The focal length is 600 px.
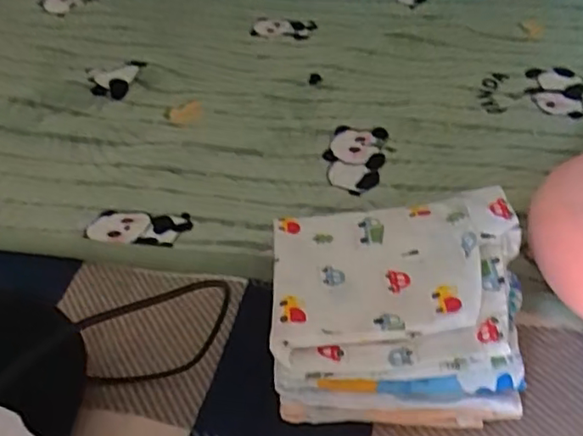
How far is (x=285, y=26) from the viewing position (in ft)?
3.546

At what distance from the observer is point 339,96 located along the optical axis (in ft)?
2.913

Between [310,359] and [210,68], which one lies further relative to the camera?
[210,68]

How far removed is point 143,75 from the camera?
36.63 inches

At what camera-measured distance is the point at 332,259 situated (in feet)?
1.732

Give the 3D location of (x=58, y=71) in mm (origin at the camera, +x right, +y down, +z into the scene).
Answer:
(-375, -237, 977)

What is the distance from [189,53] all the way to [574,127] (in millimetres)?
613

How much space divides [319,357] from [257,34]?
2.493ft

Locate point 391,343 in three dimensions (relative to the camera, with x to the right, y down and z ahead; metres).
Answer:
(0.077, 0.096, 0.457)

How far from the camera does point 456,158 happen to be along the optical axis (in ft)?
2.463

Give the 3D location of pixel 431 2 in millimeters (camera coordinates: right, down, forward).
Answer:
(256, -393, 1078)

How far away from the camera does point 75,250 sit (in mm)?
656

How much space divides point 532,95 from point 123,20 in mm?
713

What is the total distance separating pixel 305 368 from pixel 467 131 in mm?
475

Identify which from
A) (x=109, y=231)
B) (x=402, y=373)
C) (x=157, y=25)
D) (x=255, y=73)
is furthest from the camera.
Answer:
(x=157, y=25)

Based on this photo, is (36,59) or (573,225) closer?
(573,225)

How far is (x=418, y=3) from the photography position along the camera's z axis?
1.085m

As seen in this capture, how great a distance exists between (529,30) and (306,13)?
39.4 centimetres

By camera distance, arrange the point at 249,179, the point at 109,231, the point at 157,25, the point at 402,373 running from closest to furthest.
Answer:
the point at 402,373 → the point at 109,231 → the point at 249,179 → the point at 157,25

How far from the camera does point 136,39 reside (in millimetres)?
1051

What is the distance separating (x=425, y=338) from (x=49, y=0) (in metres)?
1.026

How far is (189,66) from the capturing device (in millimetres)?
981

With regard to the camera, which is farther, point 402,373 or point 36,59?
point 36,59
